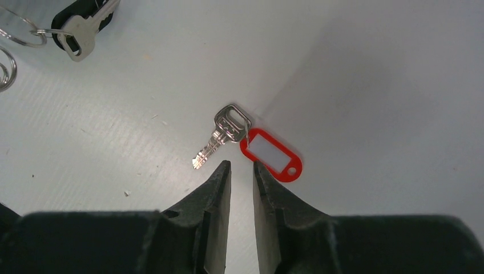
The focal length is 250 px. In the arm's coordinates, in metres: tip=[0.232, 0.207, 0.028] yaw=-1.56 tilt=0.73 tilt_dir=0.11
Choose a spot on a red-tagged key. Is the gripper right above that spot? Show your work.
Red-tagged key: at (227, 125)
Where the gripper would land: (244, 155)
Offset right in the image ≈ -0.012 m
Offset up in the image ≈ 0.021 m
Image right, in the arm's axes = (cos(yaw), sin(yaw)) = (cos(-1.56), sin(-1.56)) = (0.011, -1.000)
Image up, in the arm's axes = (-sin(yaw), cos(yaw)) = (1.000, 0.011)
Move = offset right × image right + offset up × image up = -0.012 × (0.011, -1.000) + 0.021 × (1.000, 0.011) = (0.021, 0.012) m
Target = tip + move = (0.232, 0.207) + (0.021, 0.012) = (0.253, 0.219) m
Distance to move = √(0.021² + 0.012²) = 0.024 m
Lined up (within 0.02 m)? 0.024 ≥ 0.02, so no
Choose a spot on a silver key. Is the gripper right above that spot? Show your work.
Silver key: at (80, 37)
Where the gripper would land: (244, 155)
Offset right in the image ≈ -0.094 m
Offset up in the image ≈ 0.076 m
Image right, in the arm's axes = (cos(yaw), sin(yaw)) = (cos(-1.56), sin(-1.56)) = (0.011, -1.000)
Image up, in the arm's axes = (-sin(yaw), cos(yaw)) = (1.000, 0.011)
Move = offset right × image right + offset up × image up = -0.094 × (0.011, -1.000) + 0.076 × (1.000, 0.011) = (0.075, 0.095) m
Target = tip + move = (0.232, 0.207) + (0.075, 0.095) = (0.307, 0.302) m
Distance to move = √(0.075² + 0.095²) = 0.121 m
Lined up (within 0.02 m)? 0.121 ≥ 0.02, so no
